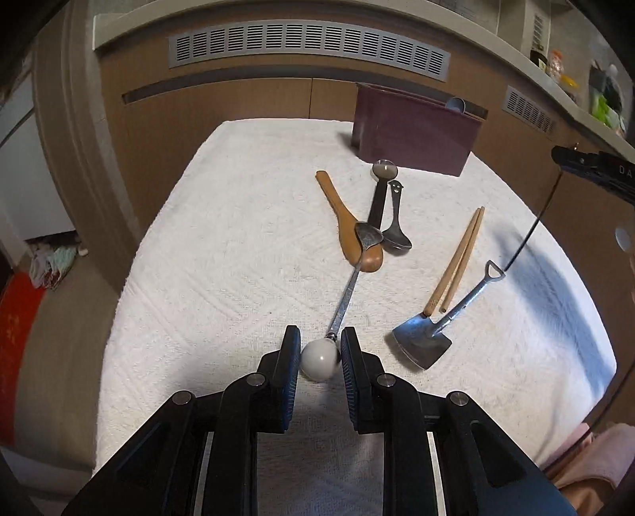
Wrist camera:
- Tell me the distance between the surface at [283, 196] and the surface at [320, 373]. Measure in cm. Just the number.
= 17.3
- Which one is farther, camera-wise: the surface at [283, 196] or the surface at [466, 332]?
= surface at [283, 196]
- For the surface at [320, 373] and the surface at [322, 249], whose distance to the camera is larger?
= surface at [322, 249]
